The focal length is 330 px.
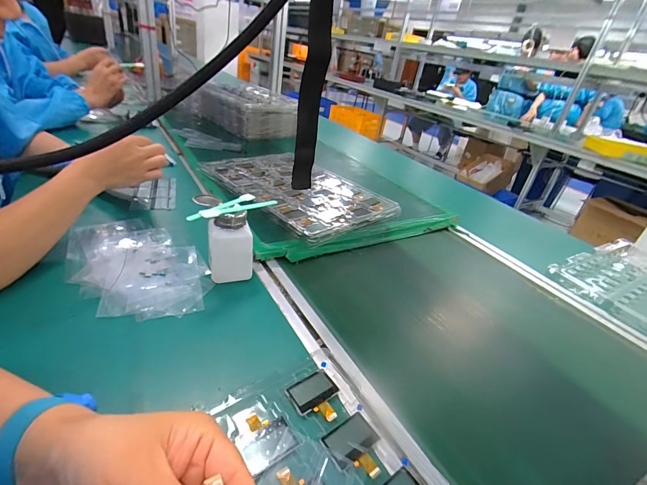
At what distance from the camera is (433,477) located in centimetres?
27.6

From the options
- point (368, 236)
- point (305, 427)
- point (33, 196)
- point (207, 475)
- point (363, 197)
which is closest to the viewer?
point (207, 475)

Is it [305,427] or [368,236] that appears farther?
[368,236]

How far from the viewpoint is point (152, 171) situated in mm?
509

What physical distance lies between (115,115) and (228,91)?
350 millimetres

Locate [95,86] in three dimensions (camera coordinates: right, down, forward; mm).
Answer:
(-670, -460, 965)

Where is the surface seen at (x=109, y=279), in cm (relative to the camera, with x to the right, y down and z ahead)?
(-26.9, 4.6, 41.3)

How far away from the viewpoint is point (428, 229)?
26.80 inches

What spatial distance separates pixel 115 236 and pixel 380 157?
1052 millimetres

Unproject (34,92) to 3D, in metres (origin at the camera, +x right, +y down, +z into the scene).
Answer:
(-0.864, -0.450, 0.983)

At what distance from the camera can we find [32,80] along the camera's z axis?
103.4cm

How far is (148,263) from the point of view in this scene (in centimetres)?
45.1

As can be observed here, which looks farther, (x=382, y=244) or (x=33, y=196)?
(x=382, y=244)

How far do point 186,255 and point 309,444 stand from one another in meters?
0.316

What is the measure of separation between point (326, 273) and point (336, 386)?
0.674ft

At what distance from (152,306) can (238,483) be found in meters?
0.264

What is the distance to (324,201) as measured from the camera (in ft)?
2.152

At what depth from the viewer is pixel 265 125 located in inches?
38.03

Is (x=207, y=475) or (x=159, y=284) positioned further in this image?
(x=159, y=284)

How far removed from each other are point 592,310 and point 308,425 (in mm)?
508

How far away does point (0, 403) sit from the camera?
0.214m

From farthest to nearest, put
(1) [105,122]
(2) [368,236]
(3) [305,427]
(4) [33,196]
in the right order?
(1) [105,122]
(2) [368,236]
(4) [33,196]
(3) [305,427]

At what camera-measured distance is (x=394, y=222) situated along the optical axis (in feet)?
2.153
